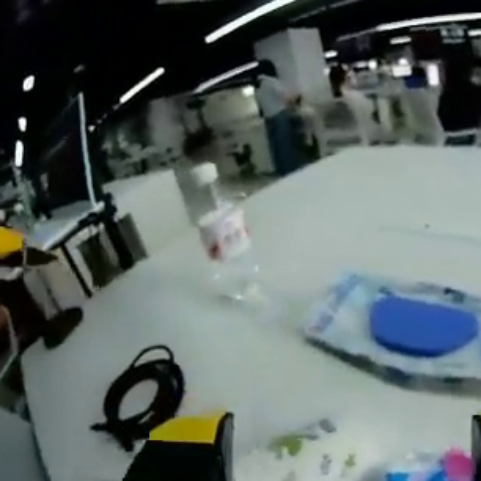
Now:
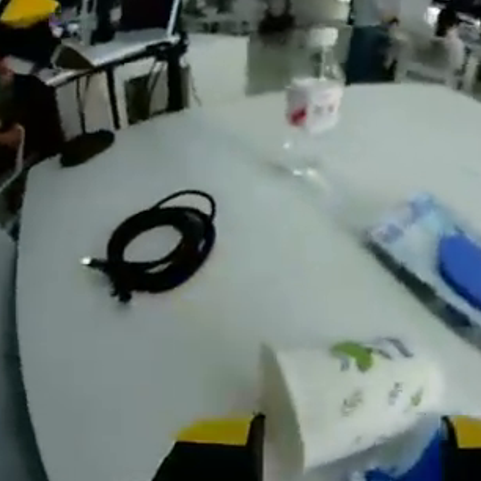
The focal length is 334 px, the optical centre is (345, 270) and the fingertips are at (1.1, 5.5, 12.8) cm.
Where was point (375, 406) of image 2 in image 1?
[310, 479]
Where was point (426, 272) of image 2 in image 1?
[361, 344]
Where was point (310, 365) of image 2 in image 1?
[251, 464]
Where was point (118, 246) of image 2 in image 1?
[112, 408]
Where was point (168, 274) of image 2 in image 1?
[155, 419]
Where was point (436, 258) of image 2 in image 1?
[368, 328]
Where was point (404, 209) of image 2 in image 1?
[331, 296]
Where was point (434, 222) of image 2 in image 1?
[360, 295]
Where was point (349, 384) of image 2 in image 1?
[284, 469]
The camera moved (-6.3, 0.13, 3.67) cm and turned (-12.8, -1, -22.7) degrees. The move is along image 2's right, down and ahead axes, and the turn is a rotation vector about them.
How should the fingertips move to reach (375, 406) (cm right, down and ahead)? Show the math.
Same point in image 1: (310, 479)
Lens distortion: too large to triangulate
Estimated depth ≈ 13.8 cm
Right of the camera ≈ 1.3 cm
Down from the camera ≈ 6.0 cm
Offset = (right, down, depth) - fingertips = (1.3, 6.0, 13.8) - (1.1, 5.5, 12.8) = (0.2, 0.5, 1.0) cm
Between the fingers? maybe
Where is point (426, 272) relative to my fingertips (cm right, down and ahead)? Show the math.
Same point in image 1: (361, 344)
Lens distortion: small
Without the rotation = (361, 344) rotated by (12.8, 1, 22.7) degrees = (352, 272)
Parallax in x = 352 - 426 = -74 px
Pixels from centre = 352 - 345 = 7 px
Depth = (focal length · move right - pixels from centre · move ahead) / parallax = (334 · (-6.3) - 7 · 3.67) / (-74) = (-2104.2 - 25.69) / (-74) = -2129.89 / (-74) = 28.8 cm
Right of the camera = (x - centre x) · depth / focal length = (426 - 345) · 28.8 / 334 = 7.0 cm
Down from the camera = (y - centre y) · depth / focal length = (272 - 270) · 28.8 / 334 = 0.2 cm
Offset = (right, down, depth) - fingertips = (7.0, 0.2, 28.8) - (1.1, 5.5, 12.8) = (5.9, -5.3, 16.0) cm
Between the fingers? no
